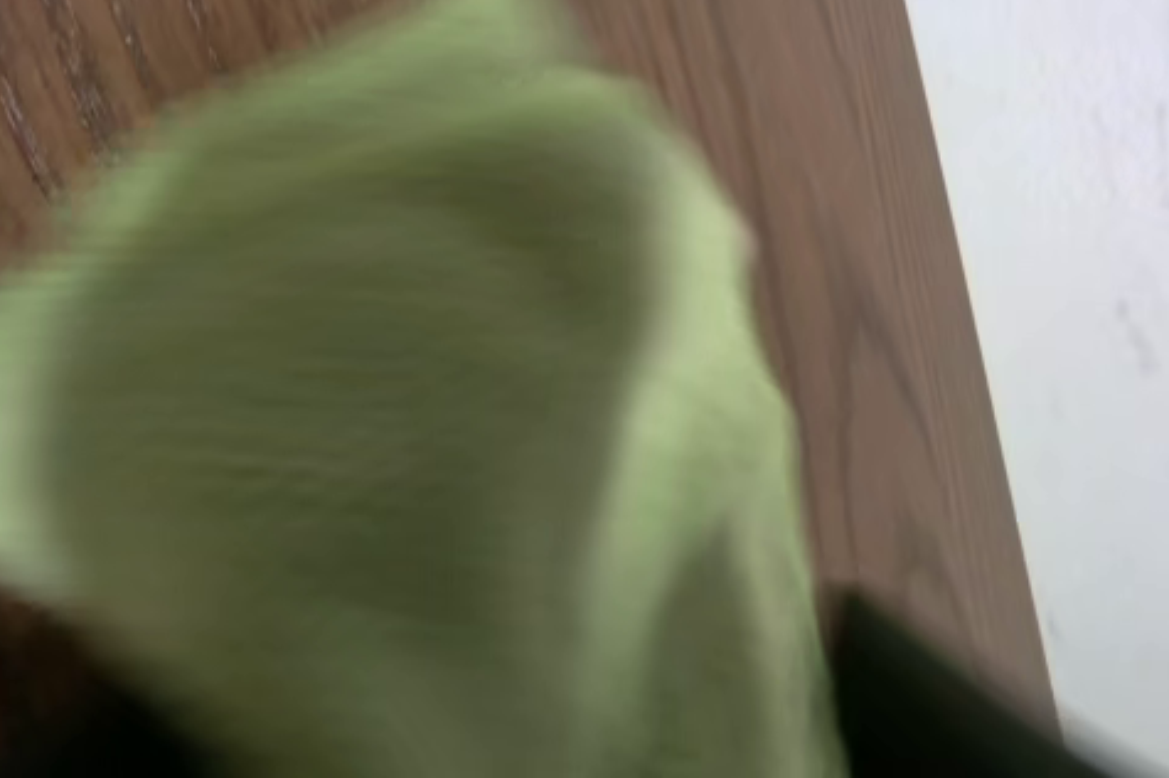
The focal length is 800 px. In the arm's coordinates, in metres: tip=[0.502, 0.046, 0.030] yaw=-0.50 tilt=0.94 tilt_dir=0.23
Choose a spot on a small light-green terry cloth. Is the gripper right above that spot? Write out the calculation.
Small light-green terry cloth: pixel (350, 429)
Going straight down, the gripper lands at: (359, 573)
Gap right in the picture ~ -0.013 m
Gap up in the picture ~ 0.022 m
Picture right, in the arm's axes = (cos(yaw), sin(yaw)) = (cos(-0.50), sin(-0.50)) = (0.878, -0.479)
Picture up, in the arm's axes = (-sin(yaw), cos(yaw)) = (0.479, 0.878)
Move = gap right * picture right + gap up * picture up = -0.013 * (0.878, -0.479) + 0.022 * (0.479, 0.878) = (-0.001, 0.026) m
Goal = tip + move = (0.502, 0.046) + (-0.001, 0.026) = (0.501, 0.072) m
Distance to move = sqrt((-0.001)**2 + 0.026**2) = 0.026 m
Lined up (within 0.02 m)? 0.026 >= 0.02, so no
